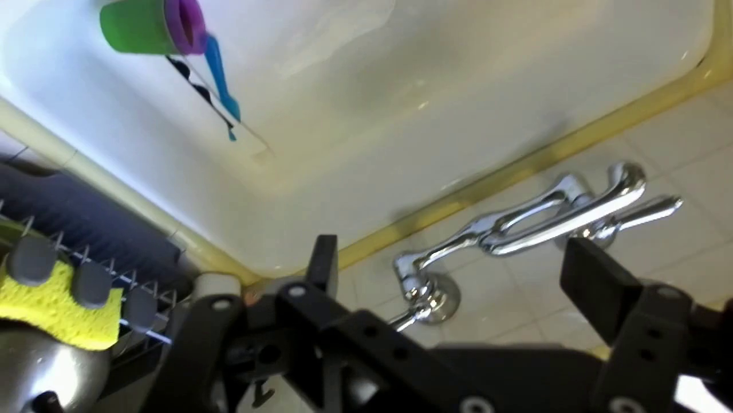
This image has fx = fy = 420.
Along the camera's viewing axis, the green-purple cup located at (152,26) is 49 centimetres out.
The direct distance between the green-purple cup located at (152,26) and the yellow sponge located at (63,304) works out to 32 centimetres.
The yellow sponge located at (63,304) appears at a camera distance of 42 centimetres.
